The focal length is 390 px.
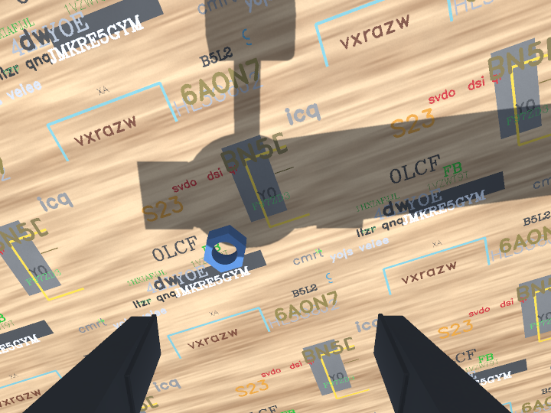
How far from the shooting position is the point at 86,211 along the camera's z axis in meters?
0.253

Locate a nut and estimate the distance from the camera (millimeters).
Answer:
(222, 258), 262 millimeters

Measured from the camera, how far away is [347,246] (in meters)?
0.269

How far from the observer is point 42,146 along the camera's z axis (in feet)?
0.774

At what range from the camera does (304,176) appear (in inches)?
9.80

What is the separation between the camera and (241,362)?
0.305 metres

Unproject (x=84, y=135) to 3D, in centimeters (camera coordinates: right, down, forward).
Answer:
(-11.6, -4.3, 23.4)

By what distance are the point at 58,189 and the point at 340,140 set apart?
0.596 feet

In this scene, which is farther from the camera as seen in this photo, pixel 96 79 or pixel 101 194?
pixel 101 194

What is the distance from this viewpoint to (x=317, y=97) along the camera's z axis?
231mm

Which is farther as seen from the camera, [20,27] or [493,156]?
[493,156]

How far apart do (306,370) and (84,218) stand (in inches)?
7.99

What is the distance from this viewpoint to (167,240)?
0.263 m

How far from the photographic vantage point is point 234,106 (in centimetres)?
23.1

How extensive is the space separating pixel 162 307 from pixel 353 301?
0.460 ft

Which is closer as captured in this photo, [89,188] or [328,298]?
[89,188]

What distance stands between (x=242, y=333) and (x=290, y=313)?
1.56 inches

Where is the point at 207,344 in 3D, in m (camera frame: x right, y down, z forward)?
(-0.053, 0.106, 0.297)
